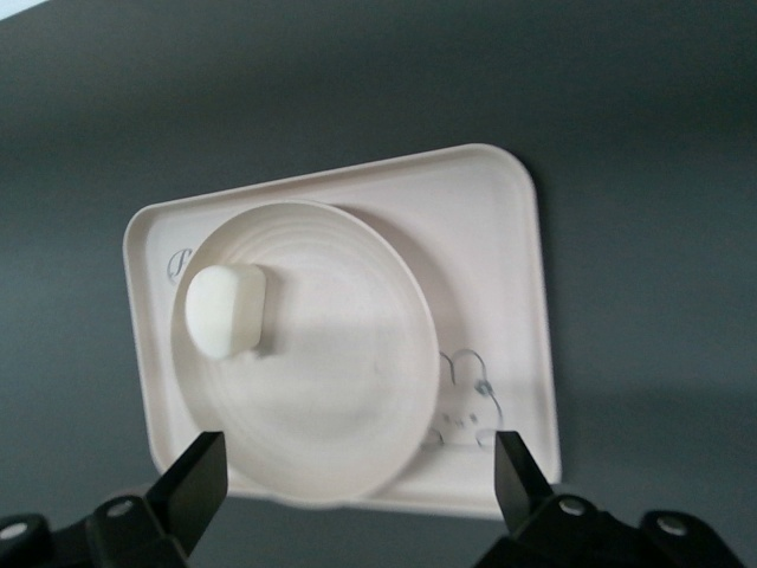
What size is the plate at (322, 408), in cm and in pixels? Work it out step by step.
Real size ~ 20.1 cm
Edge pixels: (237, 215), (375, 490)
Size in pixels = sqrt((375 - 237)**2 + (490 - 215)**2) = 308 px
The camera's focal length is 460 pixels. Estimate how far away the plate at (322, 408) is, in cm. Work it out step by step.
Distance = focal length * real size / size in pixels = 460 * 20.1 / 308 = 30.0 cm
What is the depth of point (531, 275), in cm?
26.6
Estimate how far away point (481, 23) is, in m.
0.266
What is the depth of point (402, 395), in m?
0.295
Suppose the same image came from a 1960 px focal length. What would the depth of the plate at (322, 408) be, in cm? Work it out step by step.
Distance = focal length * real size / size in pixels = 1960 * 20.1 / 308 = 127.9 cm
